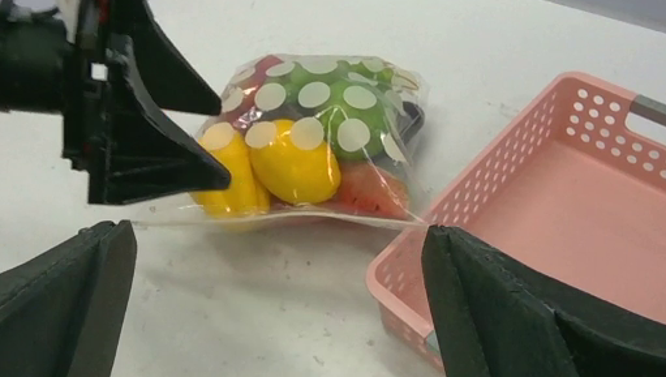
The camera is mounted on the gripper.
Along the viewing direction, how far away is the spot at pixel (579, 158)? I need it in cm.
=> 56.7 cm
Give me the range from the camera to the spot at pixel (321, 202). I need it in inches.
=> 19.6 in
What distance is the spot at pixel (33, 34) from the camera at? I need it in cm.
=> 29.1 cm
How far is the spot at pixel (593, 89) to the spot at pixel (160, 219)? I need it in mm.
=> 426 mm
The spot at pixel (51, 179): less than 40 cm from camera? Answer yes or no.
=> no
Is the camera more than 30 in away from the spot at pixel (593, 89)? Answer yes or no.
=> no
